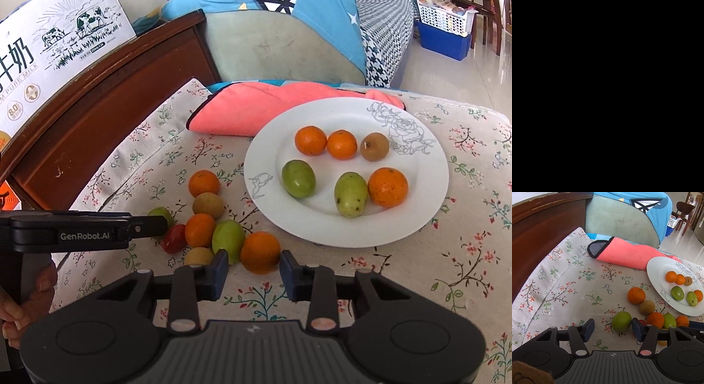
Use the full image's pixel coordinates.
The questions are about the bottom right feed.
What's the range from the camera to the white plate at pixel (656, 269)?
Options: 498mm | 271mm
271mm

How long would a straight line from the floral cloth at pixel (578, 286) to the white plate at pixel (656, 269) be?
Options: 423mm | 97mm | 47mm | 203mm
203mm

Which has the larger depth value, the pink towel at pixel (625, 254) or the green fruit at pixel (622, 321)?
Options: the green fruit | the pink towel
the pink towel

